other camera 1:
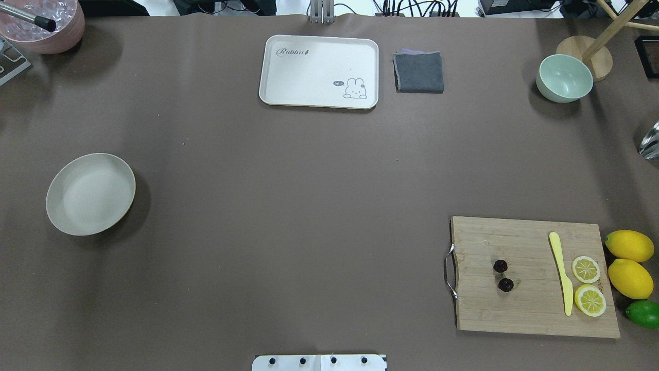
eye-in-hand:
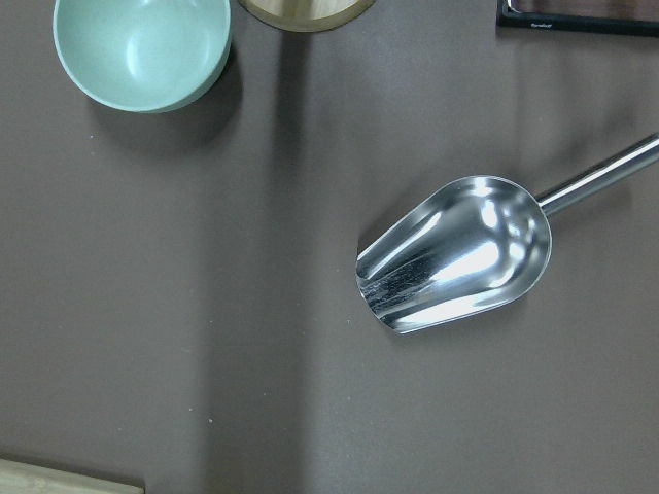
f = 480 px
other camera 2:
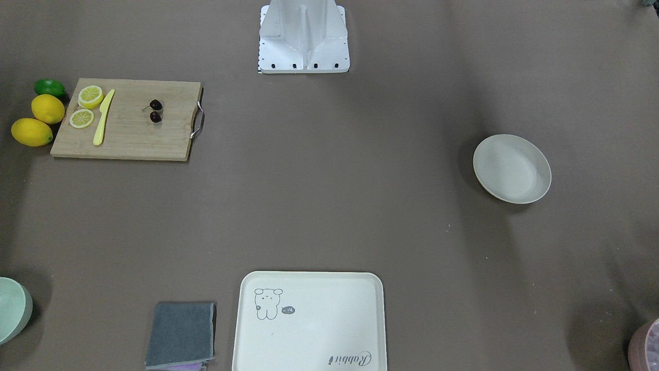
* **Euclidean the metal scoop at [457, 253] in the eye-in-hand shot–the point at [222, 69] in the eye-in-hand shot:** 0.233 metres
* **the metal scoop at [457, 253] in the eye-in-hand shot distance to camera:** 0.362 metres
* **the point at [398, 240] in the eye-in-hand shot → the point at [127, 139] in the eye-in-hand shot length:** 0.245 metres
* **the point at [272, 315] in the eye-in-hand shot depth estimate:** 0.398 metres
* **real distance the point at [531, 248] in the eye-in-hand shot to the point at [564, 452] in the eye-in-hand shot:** 0.170 metres
